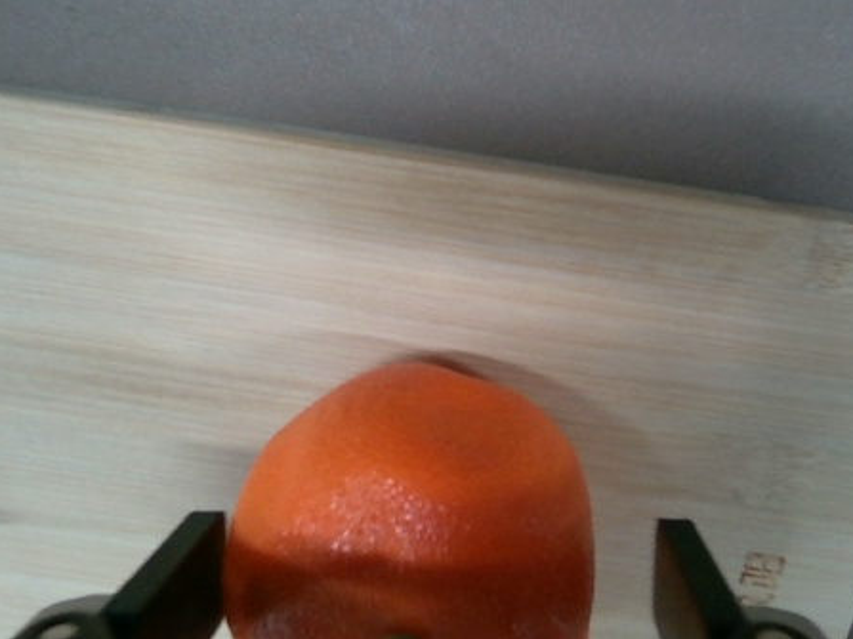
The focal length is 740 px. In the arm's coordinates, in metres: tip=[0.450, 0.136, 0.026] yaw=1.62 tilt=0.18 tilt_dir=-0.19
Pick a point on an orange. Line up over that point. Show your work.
Orange: pixel (409, 546)
Spot straight below the gripper: (442, 560)
Offset right in the image ~ -0.001 m
Offset up in the image ~ 0.028 m
Image right, in the arm's axes = (cos(yaw), sin(yaw)) = (cos(1.62), sin(1.62)) = (-0.049, 0.999)
Image up, in the arm's axes = (-sin(yaw), cos(yaw)) = (-0.999, -0.049)
Move = offset right * image right + offset up * image up = -0.001 * (-0.049, 0.999) + 0.028 * (-0.999, -0.049) = (-0.028, -0.002) m
Target = tip + move = (0.450, 0.136) + (-0.028, -0.002) = (0.422, 0.134) m
Distance to move = sqrt((-0.028)**2 + (-0.002)**2) = 0.028 m
Lined up before moving (within 0.02 m)? 0.028 >= 0.02, so no
